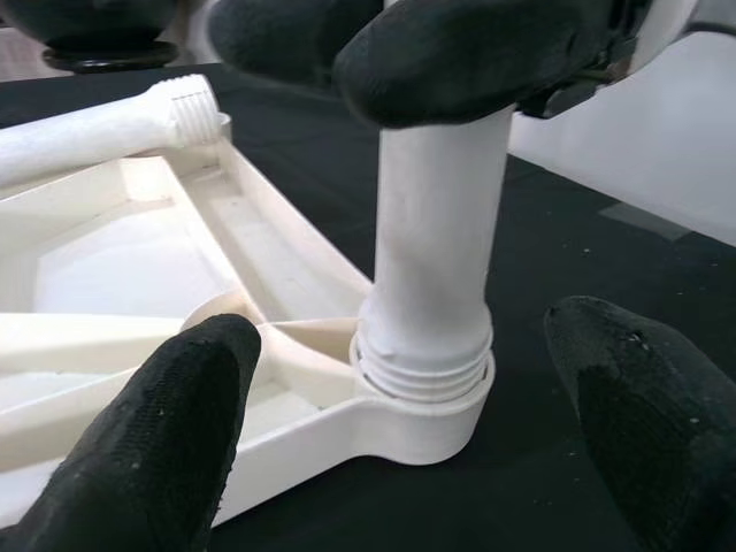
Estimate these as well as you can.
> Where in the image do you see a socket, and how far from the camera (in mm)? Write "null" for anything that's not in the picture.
(426, 420), 182 mm
